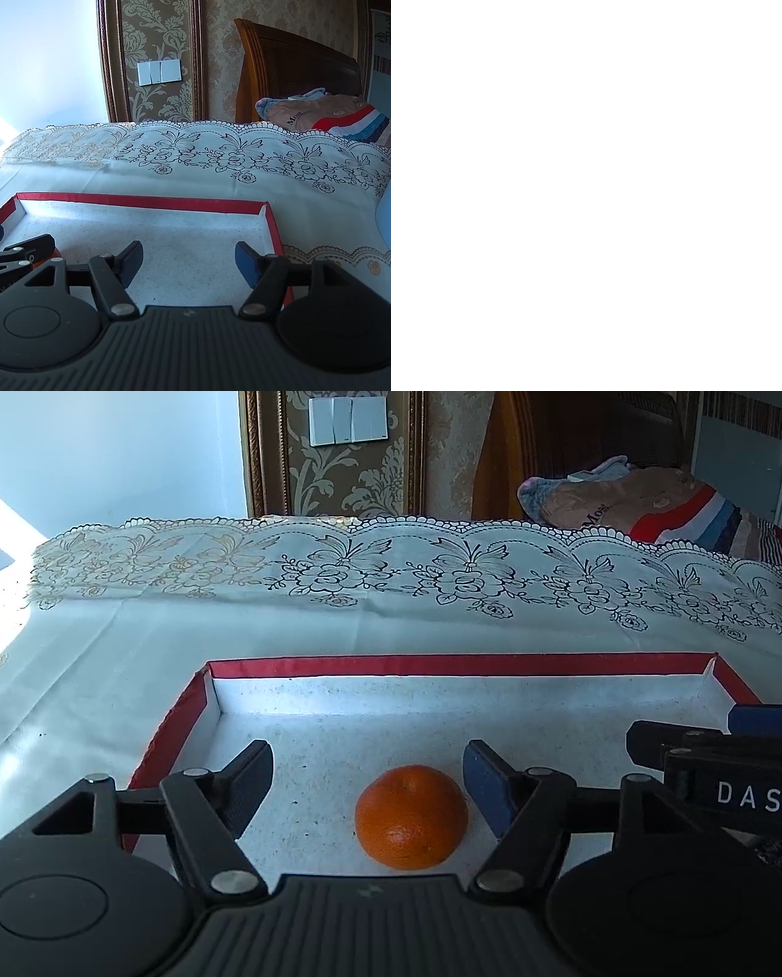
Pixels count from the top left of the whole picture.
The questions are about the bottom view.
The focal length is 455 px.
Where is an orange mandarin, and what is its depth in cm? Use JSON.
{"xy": [410, 817], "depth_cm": 15.2}
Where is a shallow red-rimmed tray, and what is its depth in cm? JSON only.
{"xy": [457, 664], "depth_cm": 23.8}
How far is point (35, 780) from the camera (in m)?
0.190
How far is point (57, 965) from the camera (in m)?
0.034
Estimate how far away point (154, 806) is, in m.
0.088
